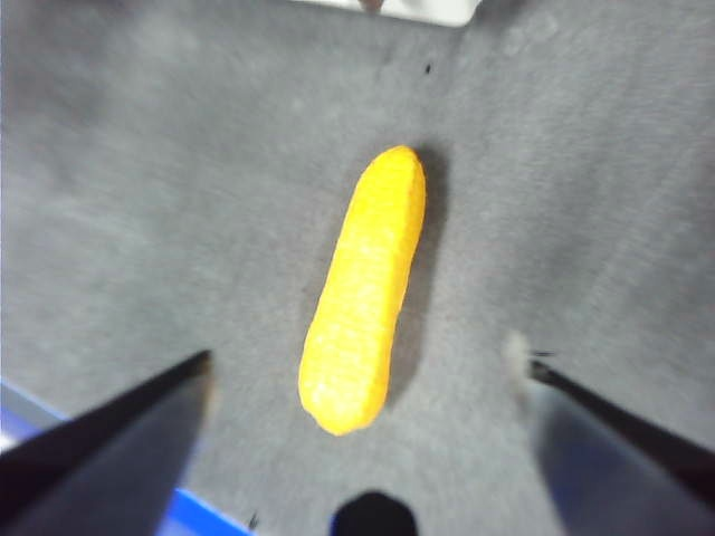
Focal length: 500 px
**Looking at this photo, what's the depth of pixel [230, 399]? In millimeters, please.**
The camera is 274 millimeters from pixel [230, 399].

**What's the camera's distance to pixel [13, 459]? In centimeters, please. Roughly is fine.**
The camera is 7 centimeters from pixel [13, 459].

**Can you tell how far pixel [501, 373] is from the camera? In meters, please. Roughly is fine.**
0.24 meters, roughly.

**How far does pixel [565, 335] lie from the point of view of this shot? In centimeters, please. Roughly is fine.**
23 centimeters, roughly.

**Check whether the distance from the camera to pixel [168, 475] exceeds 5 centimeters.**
Yep

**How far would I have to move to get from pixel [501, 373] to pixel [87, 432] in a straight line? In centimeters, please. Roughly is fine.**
Around 19 centimeters.

